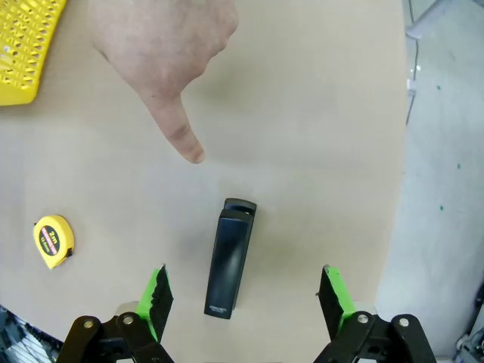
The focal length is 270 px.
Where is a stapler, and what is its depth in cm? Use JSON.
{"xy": [228, 258], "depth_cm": 23.5}
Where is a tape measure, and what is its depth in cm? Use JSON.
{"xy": [53, 240], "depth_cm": 28.0}
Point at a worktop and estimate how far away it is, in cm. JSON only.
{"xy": [318, 113], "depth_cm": 27.0}
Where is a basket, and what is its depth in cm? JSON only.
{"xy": [26, 45], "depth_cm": 23.3}
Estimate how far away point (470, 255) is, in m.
1.126
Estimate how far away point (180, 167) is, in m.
0.283
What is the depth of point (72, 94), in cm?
28.9
